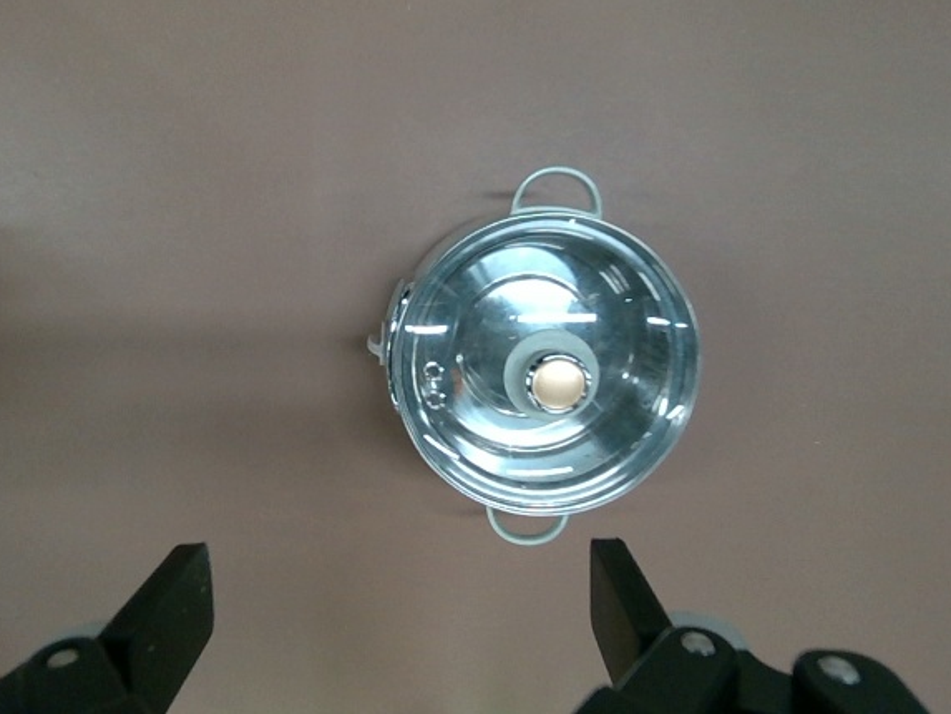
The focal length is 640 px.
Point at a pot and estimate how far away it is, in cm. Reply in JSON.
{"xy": [536, 344], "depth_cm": 47.1}
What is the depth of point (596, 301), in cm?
59.2
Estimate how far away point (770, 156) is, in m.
0.614
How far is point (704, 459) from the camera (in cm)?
65.0
